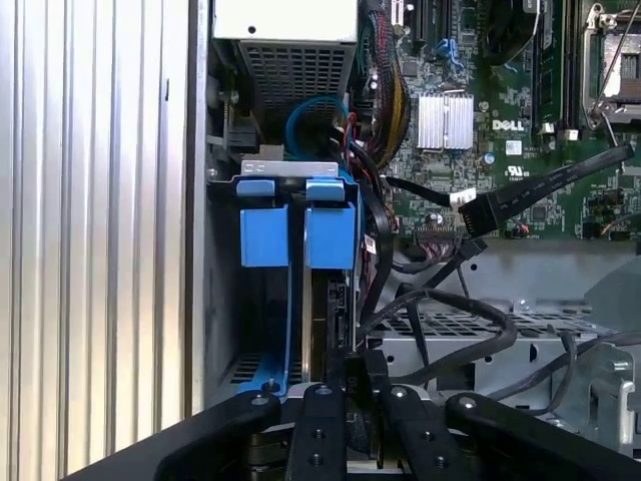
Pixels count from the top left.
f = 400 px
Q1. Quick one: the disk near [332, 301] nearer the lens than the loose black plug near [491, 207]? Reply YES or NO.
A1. NO

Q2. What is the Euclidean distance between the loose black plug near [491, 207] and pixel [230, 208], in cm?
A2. Looks like 13.0 centimeters.

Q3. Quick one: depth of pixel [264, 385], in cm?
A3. Around 21.3 centimeters.

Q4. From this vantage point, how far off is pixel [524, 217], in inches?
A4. Close to 12.6 inches.

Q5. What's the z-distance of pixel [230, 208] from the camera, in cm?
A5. Approximately 21.3 centimeters.

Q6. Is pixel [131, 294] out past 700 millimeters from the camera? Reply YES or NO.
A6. NO

